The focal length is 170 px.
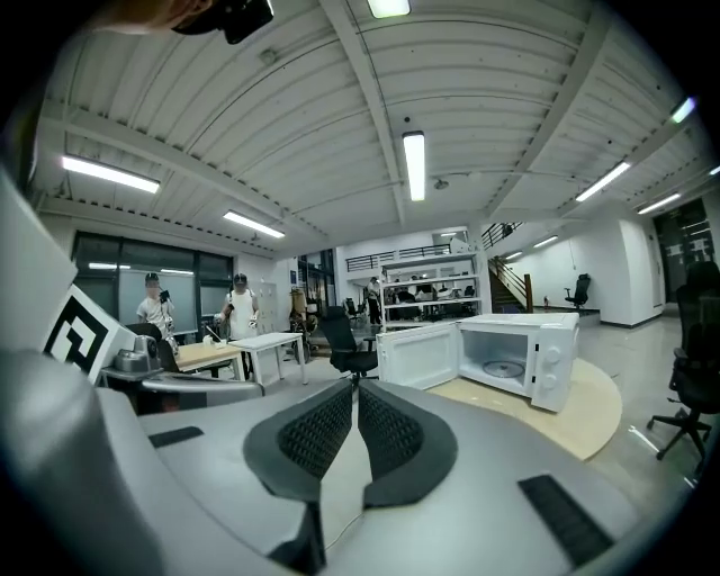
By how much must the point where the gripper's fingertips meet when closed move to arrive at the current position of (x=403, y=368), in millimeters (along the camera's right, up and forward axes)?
(182, -216, 480)

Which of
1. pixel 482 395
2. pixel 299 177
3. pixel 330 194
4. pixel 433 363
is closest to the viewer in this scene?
pixel 482 395

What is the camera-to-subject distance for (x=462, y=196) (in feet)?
8.366

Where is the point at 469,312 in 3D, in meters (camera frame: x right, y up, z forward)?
(2.483, -0.363, 3.296)

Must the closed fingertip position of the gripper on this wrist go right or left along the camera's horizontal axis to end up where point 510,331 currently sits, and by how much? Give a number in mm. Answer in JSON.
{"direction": "right", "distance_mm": 518}

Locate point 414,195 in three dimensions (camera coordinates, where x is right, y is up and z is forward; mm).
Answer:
(814, 1395, 2090)

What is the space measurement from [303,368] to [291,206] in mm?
2689

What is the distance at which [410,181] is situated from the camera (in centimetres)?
179.3

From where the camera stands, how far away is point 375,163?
1.891 m

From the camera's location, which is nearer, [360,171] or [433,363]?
[433,363]

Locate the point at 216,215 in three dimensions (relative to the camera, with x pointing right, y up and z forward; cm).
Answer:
(-255.2, 147.2, 242.6)

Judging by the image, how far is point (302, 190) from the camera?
2316 millimetres

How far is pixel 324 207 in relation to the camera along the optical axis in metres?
2.866

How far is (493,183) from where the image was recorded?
209.3cm

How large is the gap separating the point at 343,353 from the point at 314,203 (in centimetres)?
247.5

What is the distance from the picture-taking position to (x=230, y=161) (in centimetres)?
145.4

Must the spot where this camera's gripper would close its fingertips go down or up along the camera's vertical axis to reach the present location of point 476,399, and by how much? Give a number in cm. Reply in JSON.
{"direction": "down", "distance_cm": 31.0}

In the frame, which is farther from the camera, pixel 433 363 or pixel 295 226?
pixel 295 226

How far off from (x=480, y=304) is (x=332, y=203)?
136.39 inches

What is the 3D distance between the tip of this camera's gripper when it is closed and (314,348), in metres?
3.887

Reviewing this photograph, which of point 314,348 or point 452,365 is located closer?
point 452,365

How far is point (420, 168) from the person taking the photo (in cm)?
154.8

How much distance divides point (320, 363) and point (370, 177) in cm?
338.2

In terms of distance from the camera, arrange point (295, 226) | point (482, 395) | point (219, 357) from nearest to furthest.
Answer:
point (482, 395)
point (219, 357)
point (295, 226)

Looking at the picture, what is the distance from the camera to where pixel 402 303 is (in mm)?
3294

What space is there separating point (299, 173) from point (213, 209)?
5.744 ft

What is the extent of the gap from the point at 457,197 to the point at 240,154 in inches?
134.90
